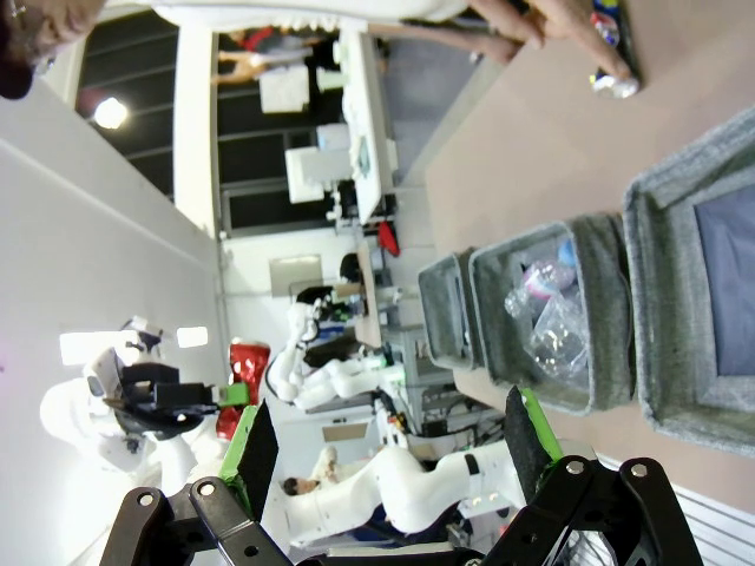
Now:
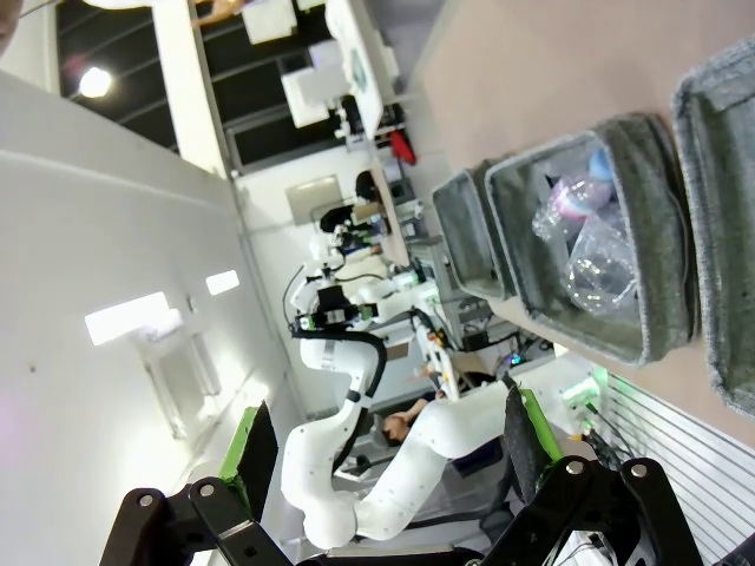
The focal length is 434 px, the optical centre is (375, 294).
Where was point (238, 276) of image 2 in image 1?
[208, 335]
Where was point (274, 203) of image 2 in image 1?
[255, 271]
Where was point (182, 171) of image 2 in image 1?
[174, 221]
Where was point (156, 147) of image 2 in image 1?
[155, 192]
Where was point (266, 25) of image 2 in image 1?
[280, 96]
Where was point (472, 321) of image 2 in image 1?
[433, 410]
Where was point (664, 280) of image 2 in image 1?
[611, 343]
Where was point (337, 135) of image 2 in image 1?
[329, 216]
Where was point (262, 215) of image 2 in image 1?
[242, 280]
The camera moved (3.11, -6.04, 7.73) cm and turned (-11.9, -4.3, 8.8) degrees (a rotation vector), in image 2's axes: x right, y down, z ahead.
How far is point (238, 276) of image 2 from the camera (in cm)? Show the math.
Same point in image 1: (208, 335)
Lens distortion: too large to triangulate
Estimated depth ≈ 509.5 cm
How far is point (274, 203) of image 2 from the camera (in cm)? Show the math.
Same point in image 1: (255, 271)
Lens distortion: small
With the camera's turn undone = (255, 271) rotated by (11.9, 4.3, -8.8) degrees = (277, 197)
Parallax in y = 197 - 203 = -6 px, too small to triangulate
Estimated depth ≈ 562.1 cm
